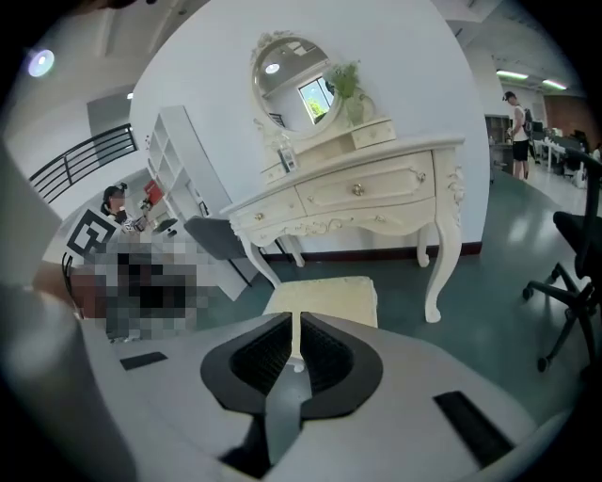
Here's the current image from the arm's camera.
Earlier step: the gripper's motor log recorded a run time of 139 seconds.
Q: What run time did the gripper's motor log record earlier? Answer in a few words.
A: 139 seconds
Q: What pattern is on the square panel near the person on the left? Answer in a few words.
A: Black and white blocky marker pattern
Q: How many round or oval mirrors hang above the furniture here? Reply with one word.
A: One
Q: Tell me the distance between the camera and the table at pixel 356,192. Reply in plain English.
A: About 343 millimetres from the camera.
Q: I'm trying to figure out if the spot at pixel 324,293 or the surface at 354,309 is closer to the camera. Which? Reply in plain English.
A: The surface at 354,309 is nearer the lens.
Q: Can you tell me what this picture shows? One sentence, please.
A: A wide-angle gripper view of an ornate cream dressing table with a mirror against a white wall, with people and office chairs in the room around it.
